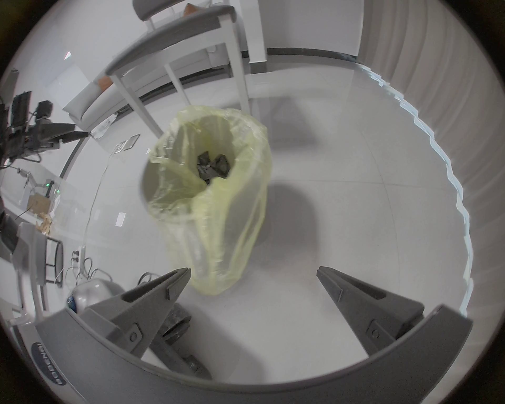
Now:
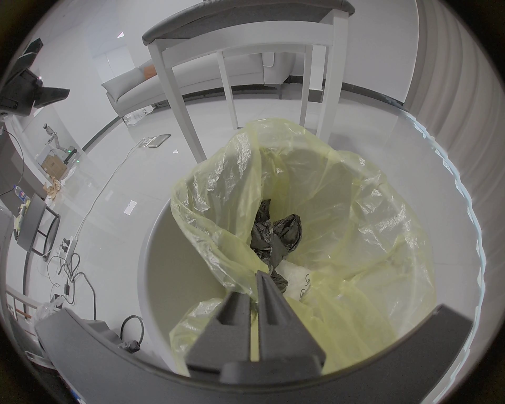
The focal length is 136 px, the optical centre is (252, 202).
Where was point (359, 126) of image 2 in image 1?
[302, 85]
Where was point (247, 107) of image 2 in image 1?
[200, 92]
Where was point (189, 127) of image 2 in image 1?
[152, 123]
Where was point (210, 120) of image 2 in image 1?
[170, 112]
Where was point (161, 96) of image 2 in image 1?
[122, 102]
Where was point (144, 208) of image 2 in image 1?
[134, 196]
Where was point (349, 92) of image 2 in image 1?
[299, 55]
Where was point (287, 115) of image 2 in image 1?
[235, 91]
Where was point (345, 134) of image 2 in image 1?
[286, 95]
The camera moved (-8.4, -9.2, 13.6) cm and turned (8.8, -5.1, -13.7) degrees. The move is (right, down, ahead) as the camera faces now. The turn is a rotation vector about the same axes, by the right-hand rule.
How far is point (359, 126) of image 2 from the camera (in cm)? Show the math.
Match in image 1: (302, 85)
Lens distortion: too large to triangulate
Estimated depth ~ 59.7 cm
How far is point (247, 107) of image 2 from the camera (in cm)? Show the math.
Match in image 1: (200, 92)
Lens distortion: too large to triangulate
Estimated depth ~ 83.6 cm
